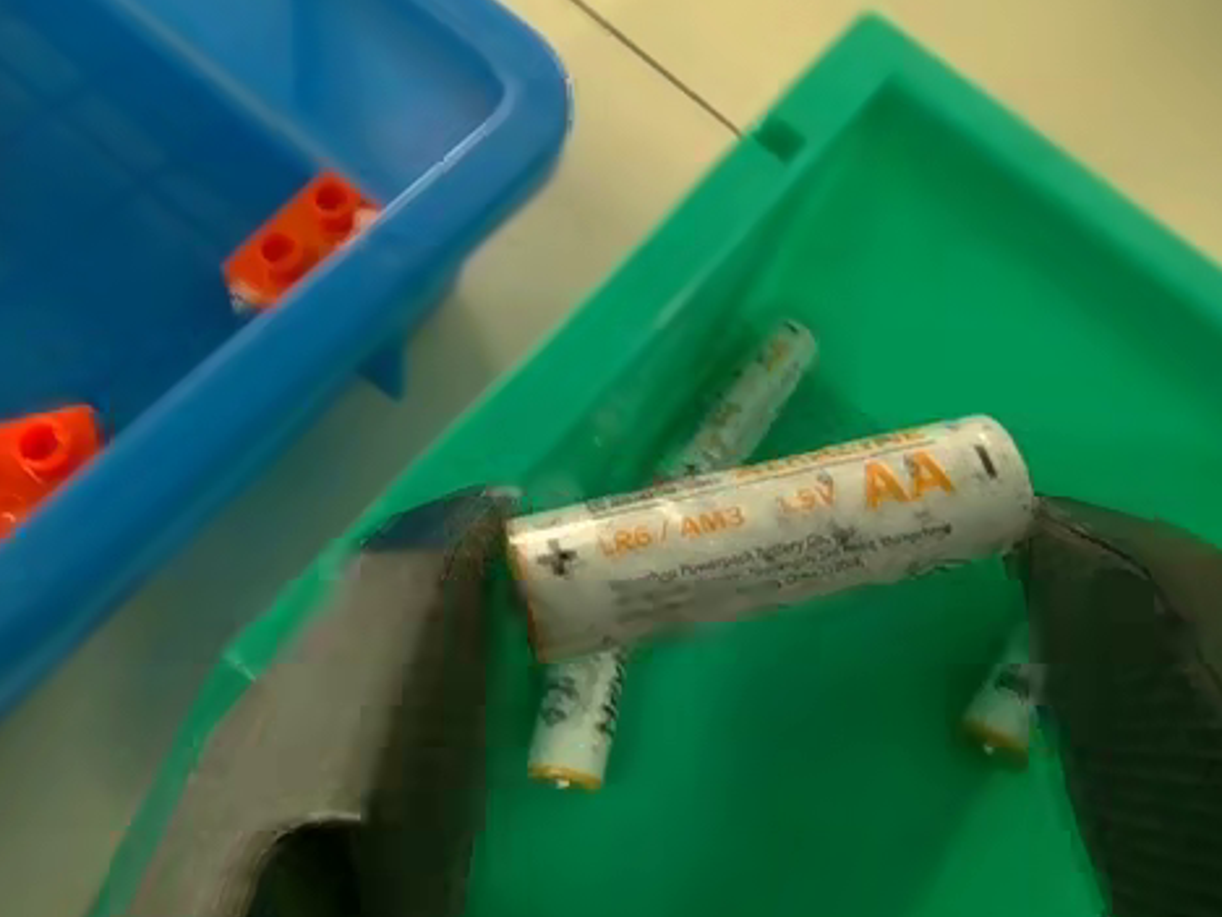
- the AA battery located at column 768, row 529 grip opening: 0.013 m.
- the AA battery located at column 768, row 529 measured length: 0.048 m.
